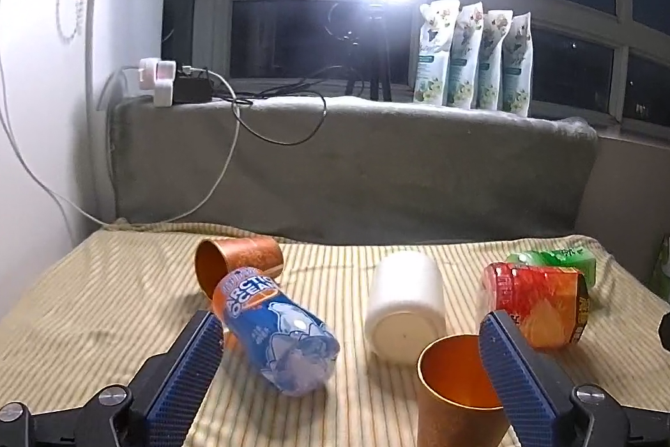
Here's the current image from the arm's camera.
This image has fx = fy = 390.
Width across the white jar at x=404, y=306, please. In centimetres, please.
6.6 centimetres

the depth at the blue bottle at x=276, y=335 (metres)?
0.273 metres

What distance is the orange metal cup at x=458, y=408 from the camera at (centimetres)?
18.3 centimetres

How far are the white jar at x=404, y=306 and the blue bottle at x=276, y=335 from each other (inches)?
4.2 inches

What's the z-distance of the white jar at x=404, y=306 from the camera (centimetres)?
31.3 centimetres

